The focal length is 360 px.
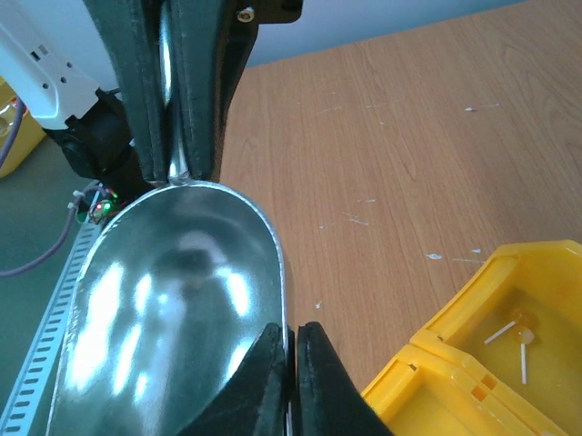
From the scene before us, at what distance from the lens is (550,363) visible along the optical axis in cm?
27.0

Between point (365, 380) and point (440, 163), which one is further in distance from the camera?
point (440, 163)

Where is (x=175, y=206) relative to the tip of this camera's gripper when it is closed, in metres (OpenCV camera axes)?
(-0.036, -0.037, 0.012)

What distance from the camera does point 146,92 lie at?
0.09 metres

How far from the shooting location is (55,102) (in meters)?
0.36

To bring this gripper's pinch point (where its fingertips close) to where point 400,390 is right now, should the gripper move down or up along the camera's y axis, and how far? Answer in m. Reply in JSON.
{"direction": "down", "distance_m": 0.088}

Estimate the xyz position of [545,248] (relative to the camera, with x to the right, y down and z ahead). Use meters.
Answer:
(0.185, 0.023, 0.257)

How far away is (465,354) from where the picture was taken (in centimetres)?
22.4

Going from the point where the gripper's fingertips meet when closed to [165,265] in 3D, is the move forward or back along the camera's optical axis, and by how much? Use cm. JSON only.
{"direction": "forward", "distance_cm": 2.3}

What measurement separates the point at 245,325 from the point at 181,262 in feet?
0.10

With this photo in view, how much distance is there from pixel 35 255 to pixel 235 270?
0.51 meters

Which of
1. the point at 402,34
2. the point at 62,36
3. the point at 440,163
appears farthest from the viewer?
the point at 62,36

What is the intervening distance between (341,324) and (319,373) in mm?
273

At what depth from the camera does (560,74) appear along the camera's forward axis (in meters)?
0.44

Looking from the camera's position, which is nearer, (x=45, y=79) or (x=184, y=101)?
(x=184, y=101)

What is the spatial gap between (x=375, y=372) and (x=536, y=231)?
20.3 cm

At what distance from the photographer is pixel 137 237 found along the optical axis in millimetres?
111

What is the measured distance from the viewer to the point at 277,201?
0.44 m

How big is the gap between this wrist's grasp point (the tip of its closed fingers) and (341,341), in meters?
0.24

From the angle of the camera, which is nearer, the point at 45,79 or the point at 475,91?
the point at 45,79

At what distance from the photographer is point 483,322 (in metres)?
0.29

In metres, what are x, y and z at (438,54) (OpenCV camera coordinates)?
(0.219, -0.244, 0.526)

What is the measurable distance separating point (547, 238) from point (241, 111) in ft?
1.44

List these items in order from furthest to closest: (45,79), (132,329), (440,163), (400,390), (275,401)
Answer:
(440,163), (45,79), (400,390), (132,329), (275,401)

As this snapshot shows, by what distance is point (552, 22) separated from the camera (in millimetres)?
504

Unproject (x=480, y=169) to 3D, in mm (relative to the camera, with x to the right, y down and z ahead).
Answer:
(208, -53, 390)

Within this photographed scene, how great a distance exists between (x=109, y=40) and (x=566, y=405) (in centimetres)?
34.5
